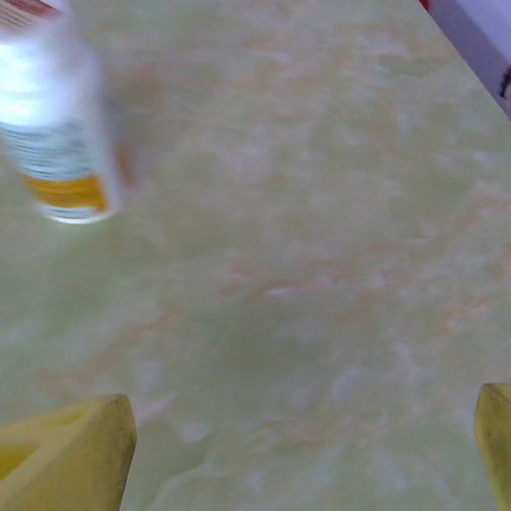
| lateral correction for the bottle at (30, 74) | left |
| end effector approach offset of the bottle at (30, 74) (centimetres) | 10.2 |
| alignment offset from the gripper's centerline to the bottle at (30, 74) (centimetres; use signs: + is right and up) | -9.9, 5.8 |
